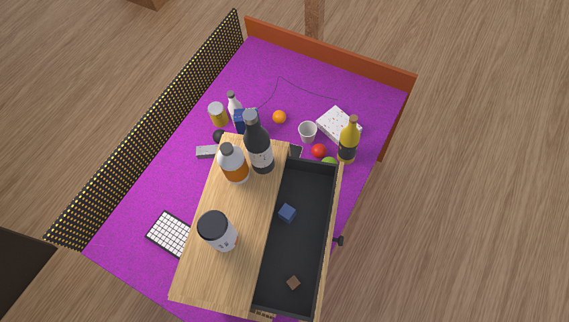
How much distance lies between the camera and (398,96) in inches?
63.25

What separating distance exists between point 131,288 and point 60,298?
0.425m

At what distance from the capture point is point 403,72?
60.21 inches

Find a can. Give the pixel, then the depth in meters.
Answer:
(218, 114), 1.502 meters

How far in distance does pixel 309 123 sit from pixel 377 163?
0.934 metres

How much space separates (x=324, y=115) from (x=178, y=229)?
78.4 cm

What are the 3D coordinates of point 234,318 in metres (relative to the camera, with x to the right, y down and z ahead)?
(-0.178, 0.562, 1.234)

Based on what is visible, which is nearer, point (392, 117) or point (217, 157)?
point (217, 157)

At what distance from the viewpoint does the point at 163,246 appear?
53.25 inches

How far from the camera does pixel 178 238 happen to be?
1363 millimetres

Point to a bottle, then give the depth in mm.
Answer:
[349,141], 1301 mm

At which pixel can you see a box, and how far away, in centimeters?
(334, 123), 151.8 centimeters

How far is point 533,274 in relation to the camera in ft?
6.251

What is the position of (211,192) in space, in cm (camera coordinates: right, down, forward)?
(-18.5, 8.1, 87.9)

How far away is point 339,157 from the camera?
1451 mm

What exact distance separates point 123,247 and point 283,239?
2.625ft

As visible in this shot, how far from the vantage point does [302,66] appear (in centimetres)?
172.7

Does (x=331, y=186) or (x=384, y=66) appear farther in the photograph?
(x=384, y=66)

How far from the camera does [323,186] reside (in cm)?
97.3

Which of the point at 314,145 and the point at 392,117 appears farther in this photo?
the point at 392,117
